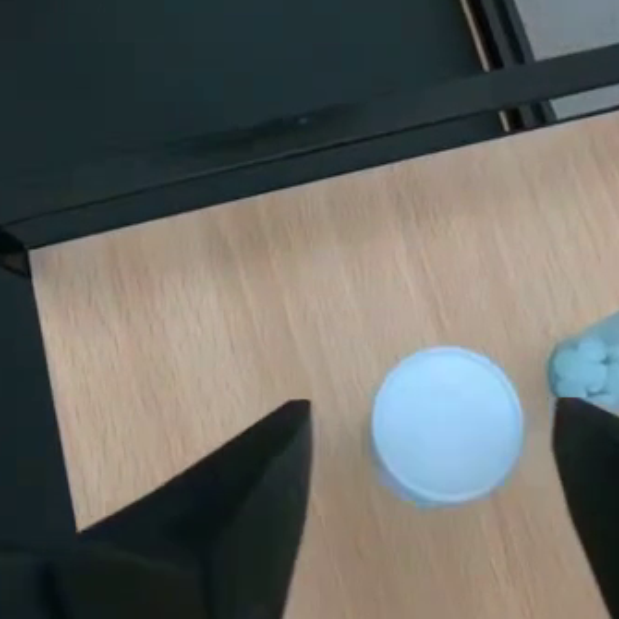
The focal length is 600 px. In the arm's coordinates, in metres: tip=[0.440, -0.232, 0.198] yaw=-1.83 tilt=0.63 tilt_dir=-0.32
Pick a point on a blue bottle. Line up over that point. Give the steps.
Blue bottle: at (448, 424)
Where the gripper would land: (432, 420)
Offset right in the image ≈ 0.001 m
Offset up in the image ≈ -0.002 m
Image right, in the arm's axes = (cos(yaw), sin(yaw)) = (cos(-1.83), sin(-1.83)) = (-0.256, -0.967)
Image up, in the arm's axes = (-sin(yaw), cos(yaw)) = (0.967, -0.256)
Move = offset right · image right + offset up · image up = 0.001 · (-0.256, -0.967) + (-0.002) · (0.967, -0.256) = (-0.002, 0.000) m
Target = tip + move = (0.440, -0.232) + (-0.002, 0.000) = (0.438, -0.232) m
Length of the move = √((-0.002)² + 0.000²) = 0.002 m
Lined up already (within 0.02 m)? 0.002 < 0.02, so yes
